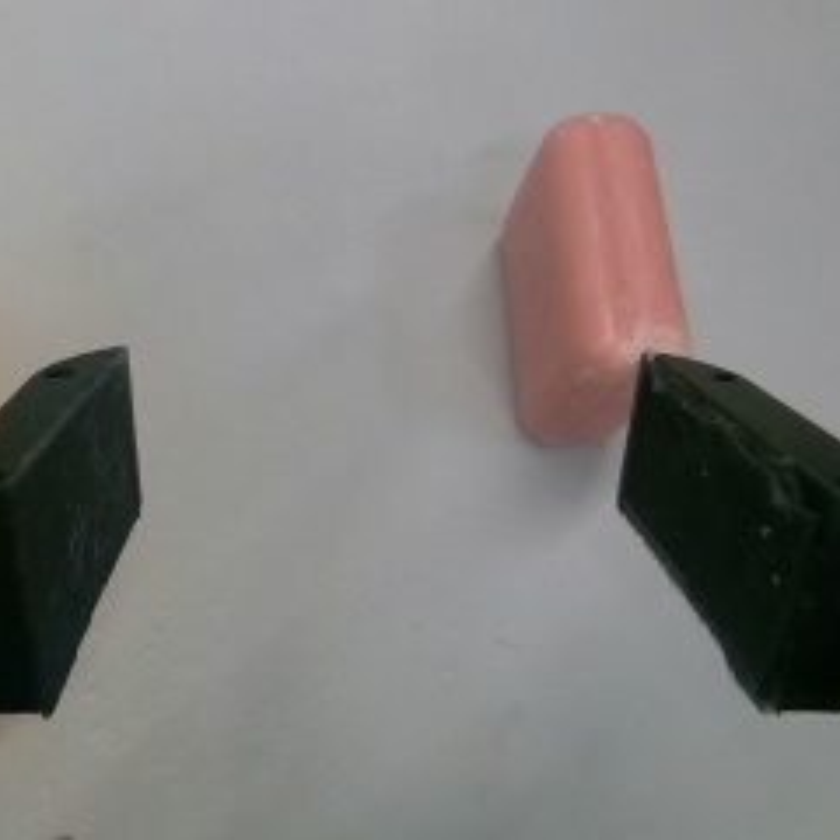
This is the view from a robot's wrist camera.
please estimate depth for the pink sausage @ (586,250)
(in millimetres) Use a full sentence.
In camera coordinates, the pink sausage @ (586,250) has a depth of 185 millimetres.
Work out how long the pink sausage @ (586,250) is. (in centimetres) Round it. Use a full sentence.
A ruler laid along the pink sausage @ (586,250) would read about 8 centimetres.
